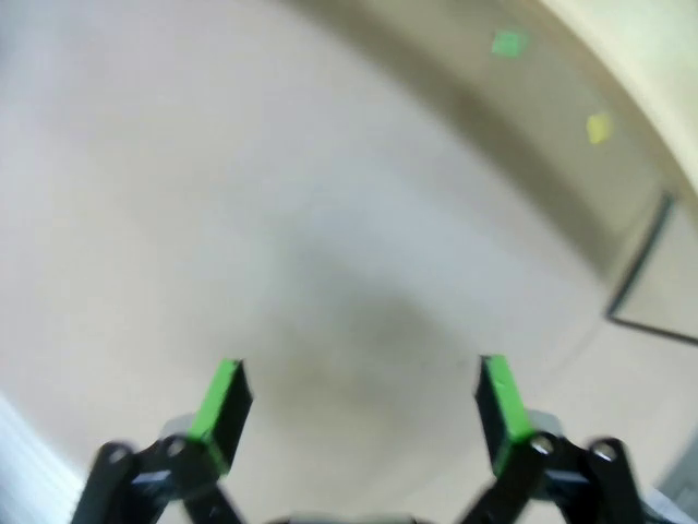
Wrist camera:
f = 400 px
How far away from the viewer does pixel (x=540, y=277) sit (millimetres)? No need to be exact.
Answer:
264 millimeters.
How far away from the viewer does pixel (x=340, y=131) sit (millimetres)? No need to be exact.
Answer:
253 millimeters.
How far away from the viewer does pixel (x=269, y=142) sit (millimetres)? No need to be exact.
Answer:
252 millimeters.
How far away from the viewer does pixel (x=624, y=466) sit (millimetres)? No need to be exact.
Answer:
70 millimeters.
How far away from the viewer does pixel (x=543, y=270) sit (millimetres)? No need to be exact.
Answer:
263 millimeters.
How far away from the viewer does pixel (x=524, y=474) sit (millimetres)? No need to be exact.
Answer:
78 millimeters.
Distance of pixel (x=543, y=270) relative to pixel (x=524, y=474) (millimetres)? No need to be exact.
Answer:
217 millimeters.
